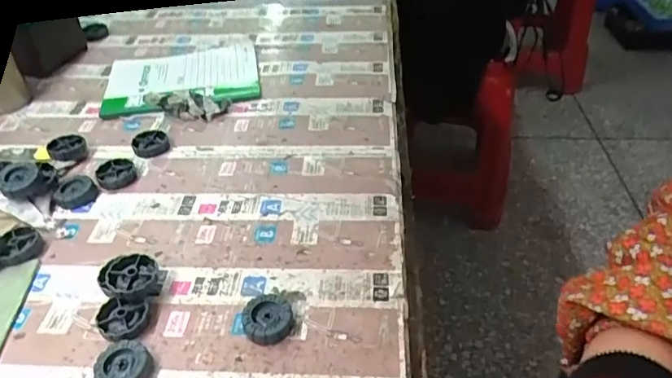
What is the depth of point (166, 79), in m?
0.65
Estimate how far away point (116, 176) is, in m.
0.53
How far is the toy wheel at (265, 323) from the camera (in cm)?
39.2
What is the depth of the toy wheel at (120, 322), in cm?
40.1
